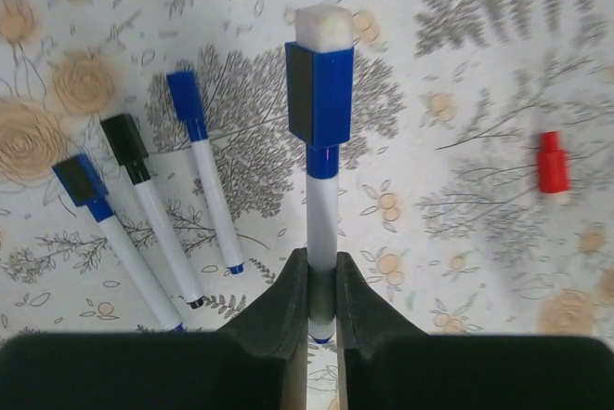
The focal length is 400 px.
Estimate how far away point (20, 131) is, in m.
0.19
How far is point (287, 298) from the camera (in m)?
0.10
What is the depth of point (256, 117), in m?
0.21
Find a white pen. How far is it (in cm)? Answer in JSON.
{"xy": [120, 127], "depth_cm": 18.7}
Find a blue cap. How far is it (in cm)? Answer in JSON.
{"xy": [186, 95], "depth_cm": 18.9}
